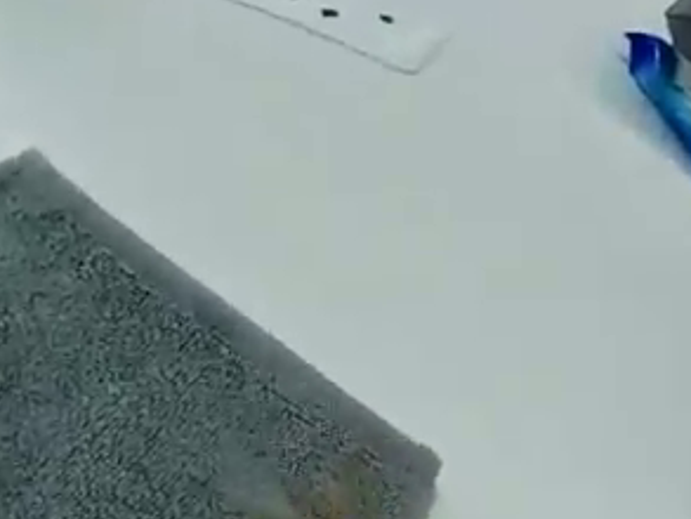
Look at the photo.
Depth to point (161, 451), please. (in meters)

0.108

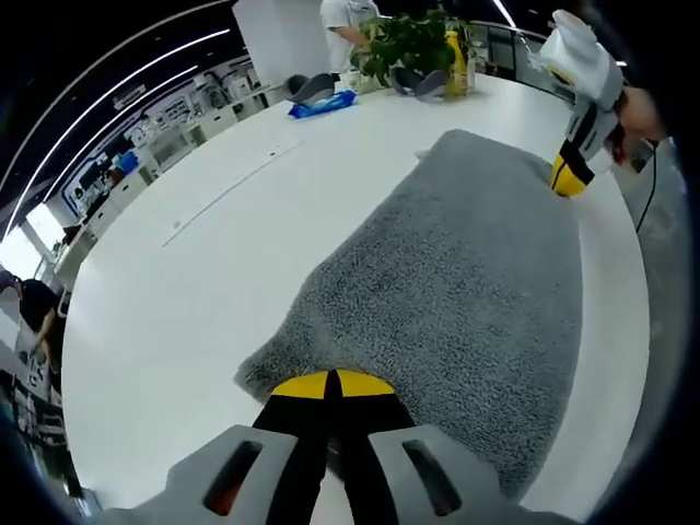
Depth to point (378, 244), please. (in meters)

0.159

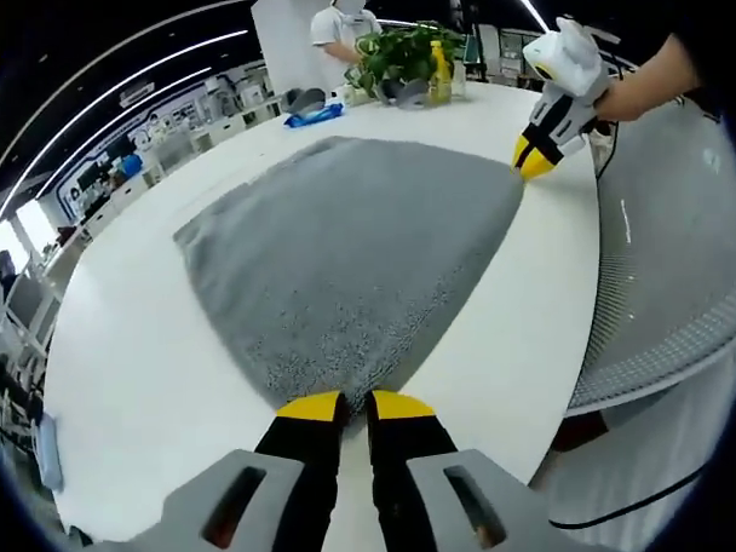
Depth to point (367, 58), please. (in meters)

0.581

